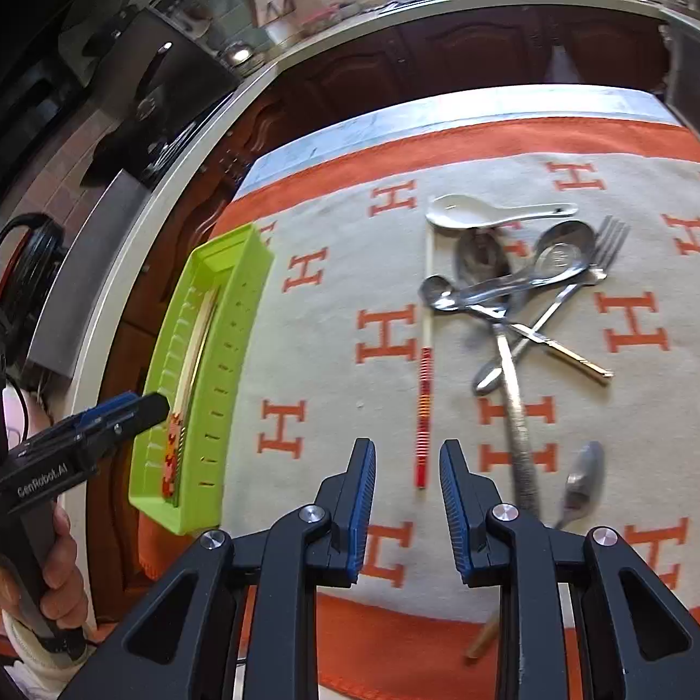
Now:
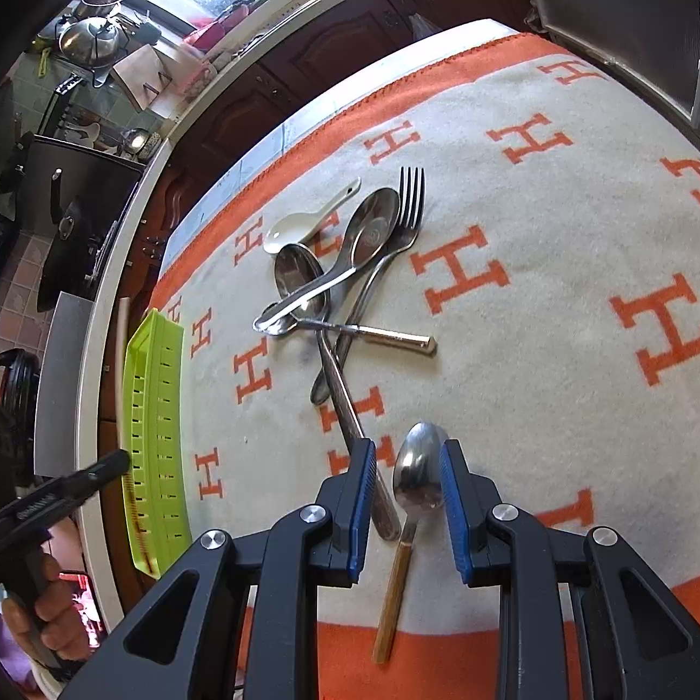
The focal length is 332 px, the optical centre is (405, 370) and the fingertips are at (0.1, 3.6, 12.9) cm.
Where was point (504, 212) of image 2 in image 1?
[671, 291]
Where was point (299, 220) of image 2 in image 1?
[475, 205]
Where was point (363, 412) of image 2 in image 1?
[533, 416]
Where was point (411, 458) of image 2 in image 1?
[586, 467]
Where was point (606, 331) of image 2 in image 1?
out of view
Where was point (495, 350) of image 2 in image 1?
[652, 397]
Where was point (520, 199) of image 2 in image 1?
[683, 287]
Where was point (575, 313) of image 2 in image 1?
out of view
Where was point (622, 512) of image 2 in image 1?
out of view
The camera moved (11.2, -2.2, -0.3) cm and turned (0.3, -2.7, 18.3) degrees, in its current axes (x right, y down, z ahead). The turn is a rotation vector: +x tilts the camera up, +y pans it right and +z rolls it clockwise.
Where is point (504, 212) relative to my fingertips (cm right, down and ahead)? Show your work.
In image 1: (671, 291)
Lens distortion: too large to triangulate
Depth by eye ≈ 16.8 cm
Right of the camera ≈ 5.6 cm
Down from the camera ≈ -9.0 cm
Offset = (right, down, depth) − fingertips = (5.6, -9.0, 16.8) − (0.1, 3.6, 12.9) = (5.5, -12.6, 3.9) cm
Between the fingers? no
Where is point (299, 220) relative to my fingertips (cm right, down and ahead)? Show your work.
In image 1: (475, 205)
Lens distortion: too large to triangulate
Depth by eye ≈ 24.3 cm
Right of the camera ≈ -8.8 cm
Down from the camera ≈ -12.4 cm
Offset = (right, down, depth) − fingertips = (-8.8, -12.4, 24.3) − (0.1, 3.6, 12.9) = (-8.9, -16.0, 11.4) cm
Between the fingers? no
